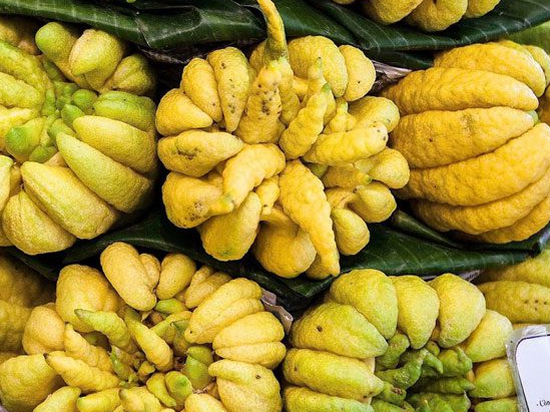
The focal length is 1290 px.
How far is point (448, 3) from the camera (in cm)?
74.3
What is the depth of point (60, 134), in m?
0.683
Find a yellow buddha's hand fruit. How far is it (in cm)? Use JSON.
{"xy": [143, 375], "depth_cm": 69.7}
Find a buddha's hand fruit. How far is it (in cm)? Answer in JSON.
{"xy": [279, 151], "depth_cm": 69.3}
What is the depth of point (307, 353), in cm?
70.6
